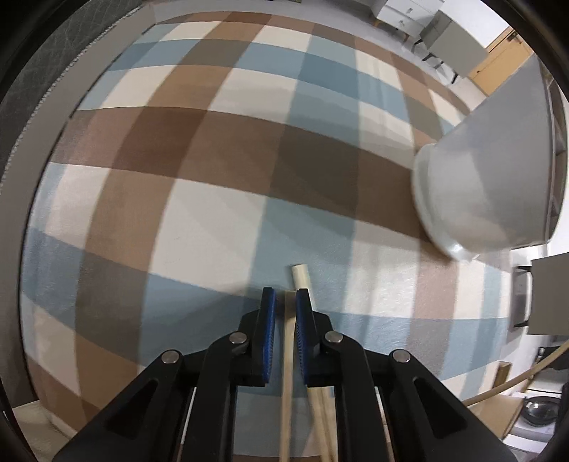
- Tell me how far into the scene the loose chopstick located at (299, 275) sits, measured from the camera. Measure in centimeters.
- 13.1 cm
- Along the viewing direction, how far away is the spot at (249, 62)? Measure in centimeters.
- 15.9 cm
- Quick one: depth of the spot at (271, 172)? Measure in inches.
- 5.6 in
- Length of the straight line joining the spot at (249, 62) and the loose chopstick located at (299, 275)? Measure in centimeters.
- 20.3 cm
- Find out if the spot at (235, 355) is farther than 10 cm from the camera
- no
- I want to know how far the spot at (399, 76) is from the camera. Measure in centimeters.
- 20.0 cm
